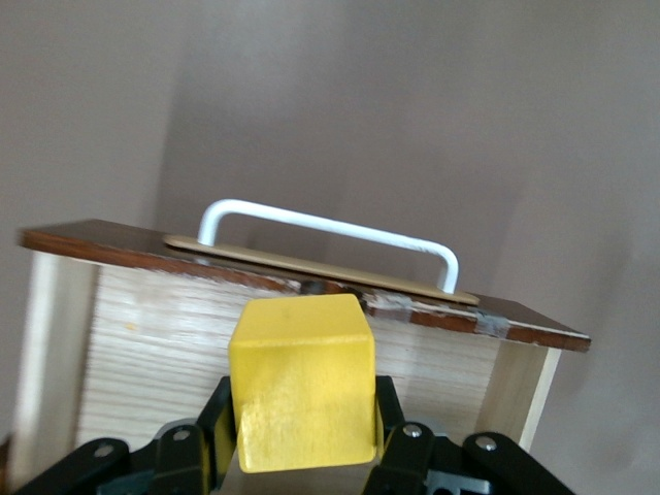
<question>What depth would a depth sensor at the camera report for the yellow block? I need it in centimeters. Roughly is fine. Answer in JSON.</question>
<answer>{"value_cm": 13}</answer>
<question>Looking at the picture, what's the actual width of the yellow block? I need it in centimeters. Roughly is fine. Answer in JSON.</question>
<answer>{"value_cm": 5}</answer>
<question>How far off is the yellow block located at column 300, row 385 from the drawer located at column 156, row 330? I need it in centimeters. Roughly is fine. Answer in JSON.</question>
<answer>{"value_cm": 18}</answer>
